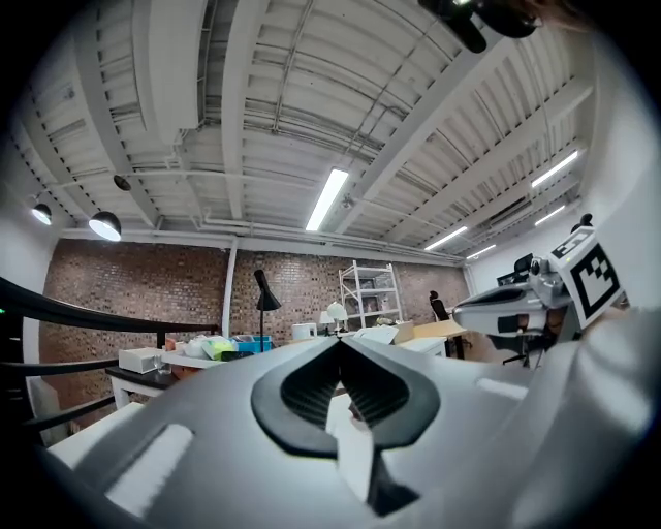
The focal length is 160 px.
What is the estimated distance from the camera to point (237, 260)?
2.612 meters

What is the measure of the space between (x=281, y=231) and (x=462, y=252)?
233.25 inches

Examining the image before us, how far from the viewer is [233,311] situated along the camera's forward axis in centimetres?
227.2

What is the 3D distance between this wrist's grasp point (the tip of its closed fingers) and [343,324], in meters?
2.933

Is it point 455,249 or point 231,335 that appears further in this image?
point 455,249

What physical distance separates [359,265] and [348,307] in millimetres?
1122

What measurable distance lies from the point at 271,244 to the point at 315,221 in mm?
1269

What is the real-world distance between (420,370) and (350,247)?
368.5 cm

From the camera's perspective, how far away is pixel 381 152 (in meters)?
1.807

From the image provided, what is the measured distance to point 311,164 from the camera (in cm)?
199.7

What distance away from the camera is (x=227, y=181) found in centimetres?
169.3

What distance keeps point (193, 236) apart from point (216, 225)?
1.818 ft

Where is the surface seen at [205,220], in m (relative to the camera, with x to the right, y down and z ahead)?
(-2.187, -0.672, 2.156)

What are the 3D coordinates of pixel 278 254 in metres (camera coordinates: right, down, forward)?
(-1.113, -0.112, 2.986)

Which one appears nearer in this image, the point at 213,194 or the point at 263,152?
the point at 263,152

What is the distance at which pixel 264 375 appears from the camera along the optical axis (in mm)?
64

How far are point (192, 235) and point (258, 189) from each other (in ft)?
5.093

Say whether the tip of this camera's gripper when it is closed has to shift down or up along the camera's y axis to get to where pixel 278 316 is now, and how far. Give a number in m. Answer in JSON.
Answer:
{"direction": "down", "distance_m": 0.932}

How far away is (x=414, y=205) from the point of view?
2968 mm

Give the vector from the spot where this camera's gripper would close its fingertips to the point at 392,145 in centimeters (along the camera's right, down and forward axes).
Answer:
(71.9, -149.2, 151.5)

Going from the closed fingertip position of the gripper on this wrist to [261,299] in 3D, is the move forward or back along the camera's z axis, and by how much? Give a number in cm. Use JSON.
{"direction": "forward", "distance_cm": 61.7}

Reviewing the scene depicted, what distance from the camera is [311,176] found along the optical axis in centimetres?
217.9

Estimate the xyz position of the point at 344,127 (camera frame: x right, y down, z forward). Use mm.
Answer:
(118, -1598, 1546)

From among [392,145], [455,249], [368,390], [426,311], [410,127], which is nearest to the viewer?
[368,390]

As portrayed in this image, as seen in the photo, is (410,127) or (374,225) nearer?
(410,127)

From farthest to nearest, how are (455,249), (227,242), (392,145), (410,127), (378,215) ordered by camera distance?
1. (455,249)
2. (378,215)
3. (227,242)
4. (392,145)
5. (410,127)

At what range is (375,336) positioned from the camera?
103.9cm
